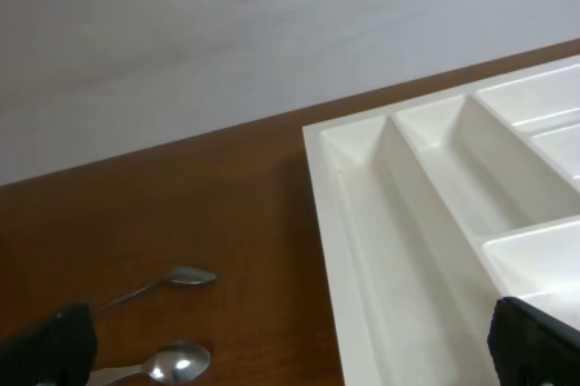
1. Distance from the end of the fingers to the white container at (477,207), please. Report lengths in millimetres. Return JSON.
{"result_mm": 306}
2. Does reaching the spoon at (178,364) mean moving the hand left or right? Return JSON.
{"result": "left"}
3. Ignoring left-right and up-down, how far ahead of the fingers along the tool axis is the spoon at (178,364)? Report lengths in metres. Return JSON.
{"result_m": 0.125}
